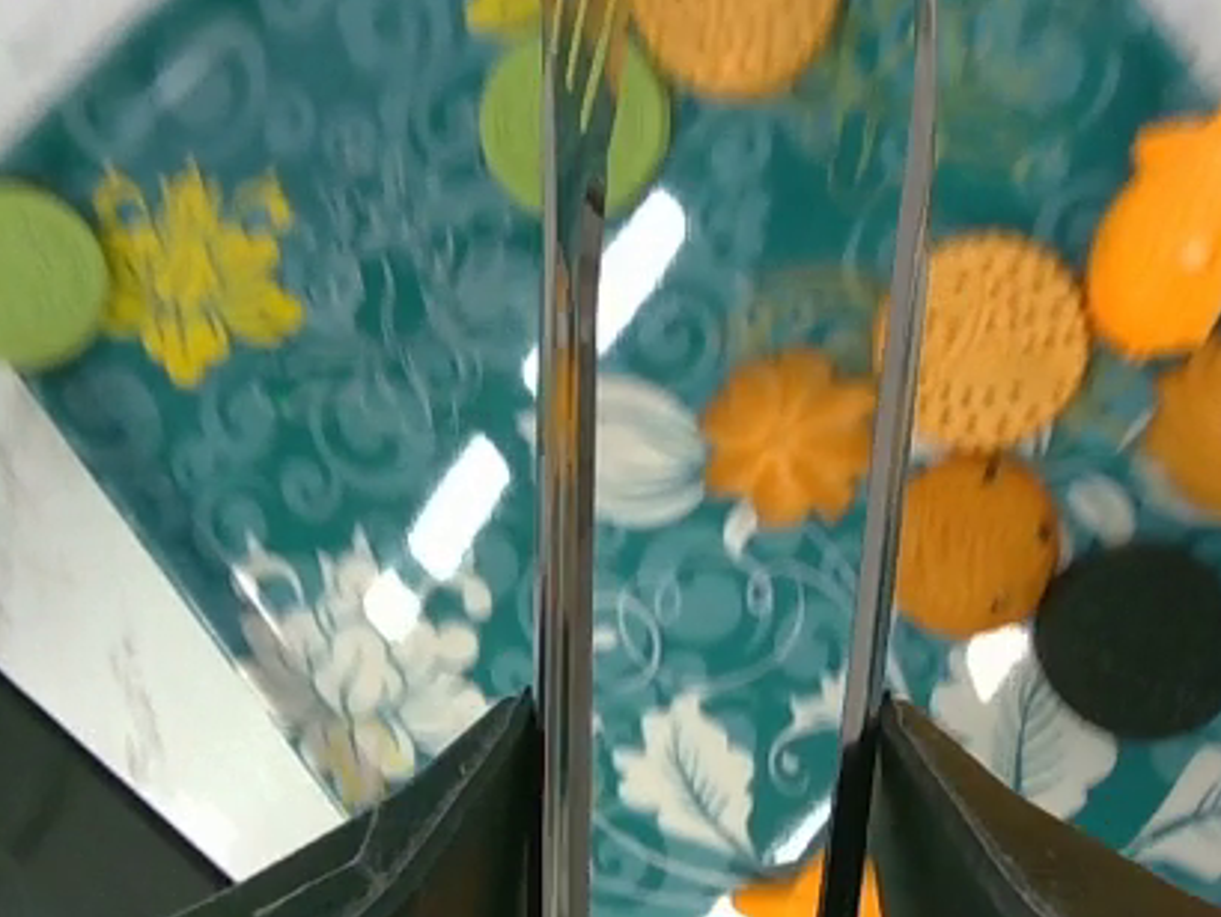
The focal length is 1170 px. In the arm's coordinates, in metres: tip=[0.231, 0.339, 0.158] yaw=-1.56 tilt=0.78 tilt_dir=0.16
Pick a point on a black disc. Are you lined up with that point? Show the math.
Black disc: pixel (1142, 644)
Where the gripper would land if lowered vertically: (793, 594)
Gap right in the picture ≈ 0.080 m
Gap up in the picture ≈ -0.010 m
Picture right, in the arm's axes = (cos(yaw), sin(yaw)) = (cos(-1.56), sin(-1.56)) = (0.011, -1.000)
Picture up, in the arm's axes = (-sin(yaw), cos(yaw)) = (1.000, 0.011)
Move = gap right · picture right + gap up · picture up = 0.080 · (0.011, -1.000) + (-0.010) · (1.000, 0.011) = (-0.009, -0.080) m
Target = tip + move = (0.231, 0.339) + (-0.009, -0.080) = (0.222, 0.259) m
Length of the move = √((-0.009)² + (-0.080)²) = 0.081 m
Lined up (within 0.02 m)? 0.081 ≥ 0.02, so no
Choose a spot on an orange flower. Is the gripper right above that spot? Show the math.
Orange flower: pixel (787, 433)
Where the gripper would land if lowered vertically: (793, 594)
Gap right in the picture ≈ 0.000 m
Gap up in the picture ≈ 0.039 m
Picture right, in the arm's axes = (cos(yaw), sin(yaw)) = (cos(-1.56), sin(-1.56)) = (0.011, -1.000)
Picture up, in the arm's axes = (-sin(yaw), cos(yaw)) = (1.000, 0.011)
Move = gap right · picture right + gap up · picture up = 0.000 · (0.011, -1.000) + 0.039 · (1.000, 0.011) = (0.039, 0.000) m
Target = tip + move = (0.231, 0.339) + (0.039, 0.000) = (0.270, 0.339) m
Length of the move = √(0.039² + 0.000²) = 0.039 m
Lined up (within 0.02 m)? 0.039 ≥ 0.02, so no
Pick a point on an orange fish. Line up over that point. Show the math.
Orange fish: pixel (1204, 221)
Where the gripper would land if lowered vertically: (793, 594)
Gap right in the picture ≈ 0.088 m
Gap up in the picture ≈ 0.081 m
Picture right, in the arm's axes = (cos(yaw), sin(yaw)) = (cos(-1.56), sin(-1.56)) = (0.011, -1.000)
Picture up, in the arm's axes = (-sin(yaw), cos(yaw)) = (1.000, 0.011)
Move = gap right · picture right + gap up · picture up = 0.088 · (0.011, -1.000) + 0.081 · (1.000, 0.011) = (0.082, -0.087) m
Target = tip + move = (0.231, 0.339) + (0.082, -0.087) = (0.313, 0.252) m
Length of the move = √(0.082² + (-0.087)²) = 0.120 m
Lined up already (within 0.02 m)? 0.120 ≥ 0.02, so no
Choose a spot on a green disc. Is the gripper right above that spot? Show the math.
Green disc: pixel (7, 269)
Where the gripper would land if lowered vertically: (793, 594)
Gap right in the picture ≈ -0.194 m
Gap up in the picture ≈ 0.082 m
Picture right, in the arm's axes = (cos(yaw), sin(yaw)) = (cos(-1.56), sin(-1.56)) = (0.011, -1.000)
Picture up, in the arm's axes = (-sin(yaw), cos(yaw)) = (1.000, 0.011)
Move = gap right · picture right + gap up · picture up = -0.194 · (0.011, -1.000) + 0.082 · (1.000, 0.011) = (0.080, 0.195) m
Target = tip + move = (0.231, 0.339) + (0.080, 0.195) = (0.311, 0.534) m
Length of the move = √(0.080² + 0.195²) = 0.211 m
Lined up (within 0.02 m)? 0.211 ≥ 0.02, so no
